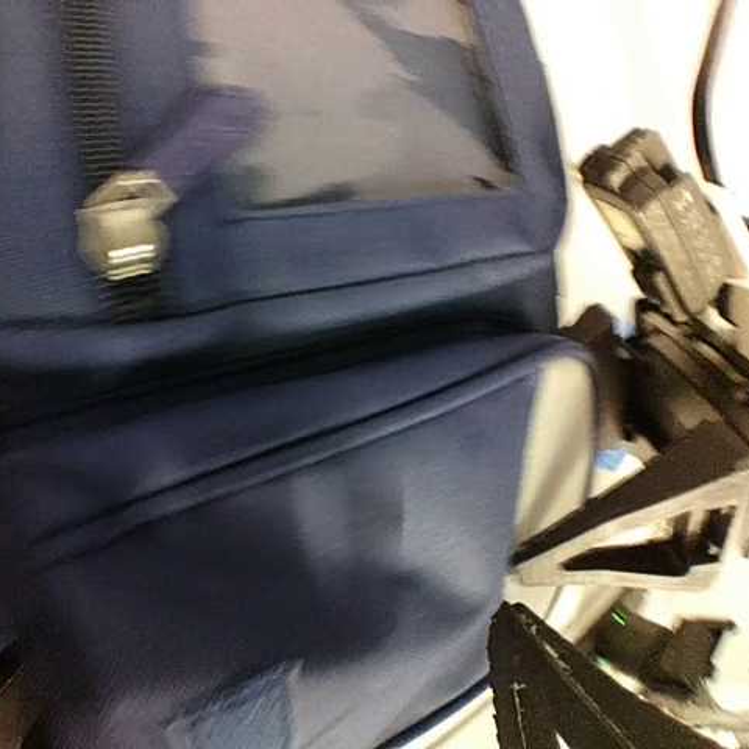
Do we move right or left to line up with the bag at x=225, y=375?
Left
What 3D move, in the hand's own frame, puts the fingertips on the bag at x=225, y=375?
Left 1.4 cm; up 4.3 cm; forward 2.6 cm
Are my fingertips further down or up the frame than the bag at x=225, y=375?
Down
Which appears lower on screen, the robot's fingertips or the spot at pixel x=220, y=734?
The spot at pixel x=220, y=734
